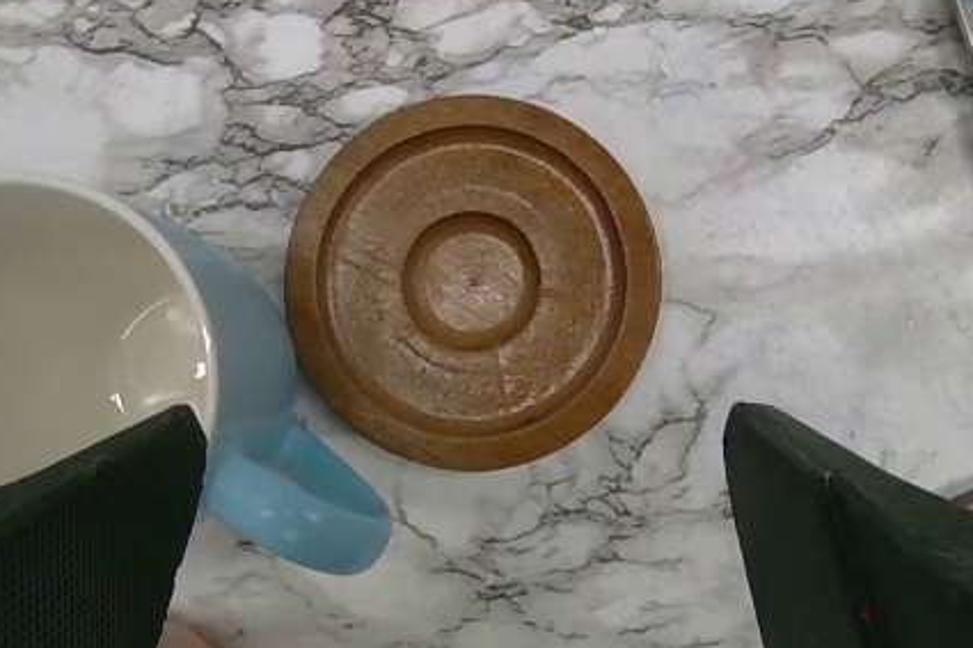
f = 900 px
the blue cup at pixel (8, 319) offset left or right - left: 113 mm
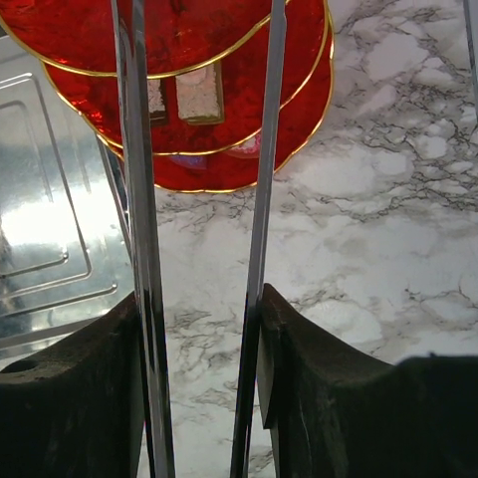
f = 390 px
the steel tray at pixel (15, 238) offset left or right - left: 215 mm
